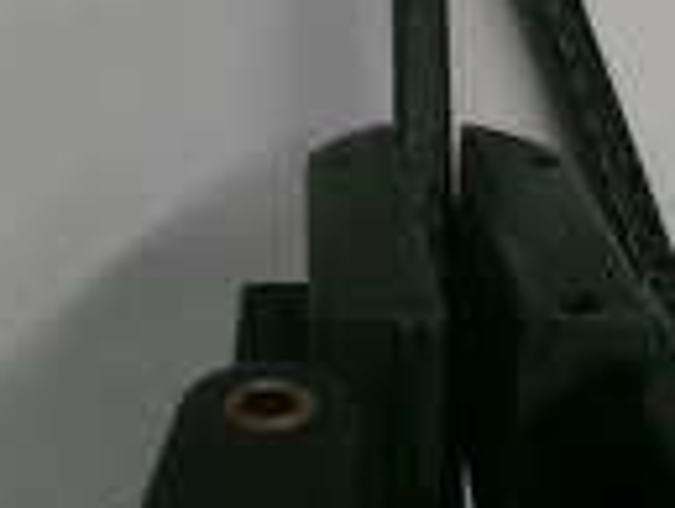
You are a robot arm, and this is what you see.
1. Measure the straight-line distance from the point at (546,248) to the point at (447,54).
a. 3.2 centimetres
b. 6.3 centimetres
a
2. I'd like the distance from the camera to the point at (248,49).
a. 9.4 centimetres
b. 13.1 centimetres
b
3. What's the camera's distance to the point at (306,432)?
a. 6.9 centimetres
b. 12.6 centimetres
a
